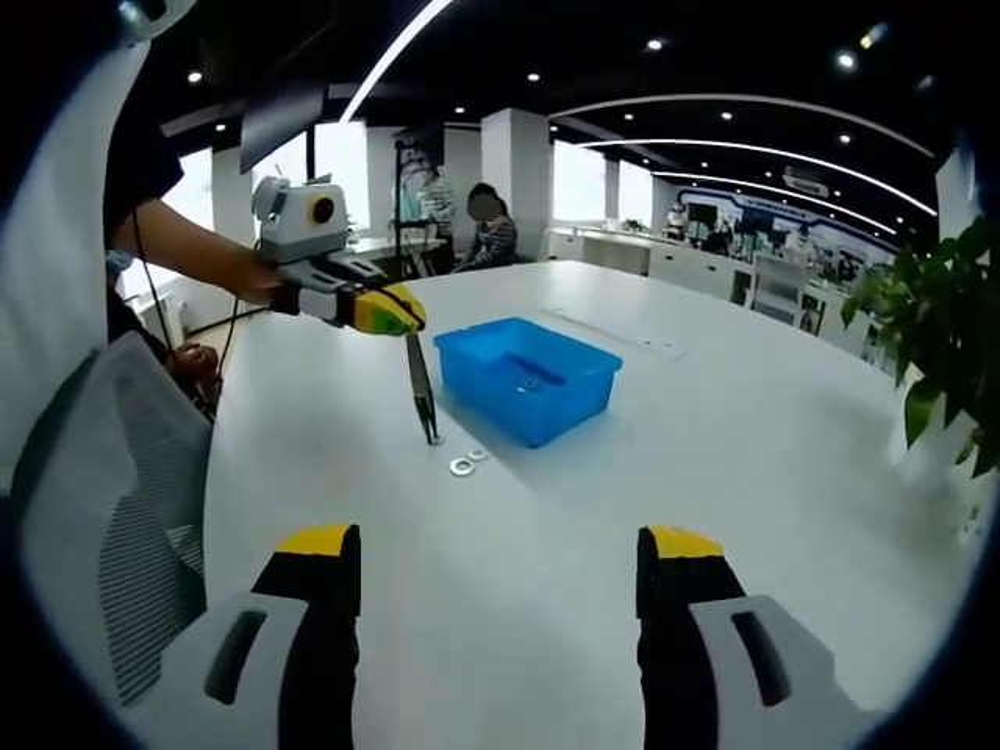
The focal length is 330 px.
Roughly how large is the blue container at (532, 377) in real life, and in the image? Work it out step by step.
True size ≈ 18.3 cm
Edges: (435, 348), (601, 412)
Size in pixels = √((601 - 435)² + (412 - 348)²) = 178 px
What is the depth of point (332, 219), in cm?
23.1
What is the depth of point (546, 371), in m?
0.386
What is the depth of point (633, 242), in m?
2.754
